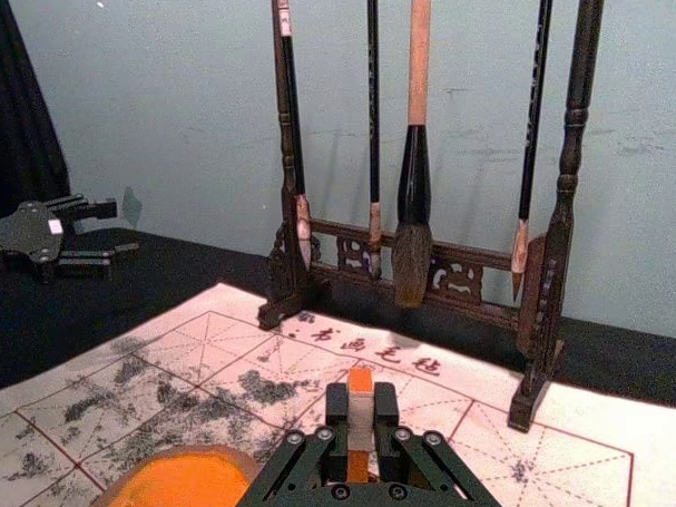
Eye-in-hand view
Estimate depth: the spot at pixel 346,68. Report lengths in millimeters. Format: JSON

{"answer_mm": 498}

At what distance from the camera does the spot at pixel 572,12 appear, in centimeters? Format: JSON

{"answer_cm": 36.8}

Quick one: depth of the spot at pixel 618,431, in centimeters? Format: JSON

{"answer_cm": 29.1}

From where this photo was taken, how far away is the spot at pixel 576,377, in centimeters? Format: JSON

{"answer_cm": 34.9}

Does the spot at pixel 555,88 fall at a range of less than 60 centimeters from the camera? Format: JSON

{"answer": true}

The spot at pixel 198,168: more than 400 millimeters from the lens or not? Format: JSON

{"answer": true}

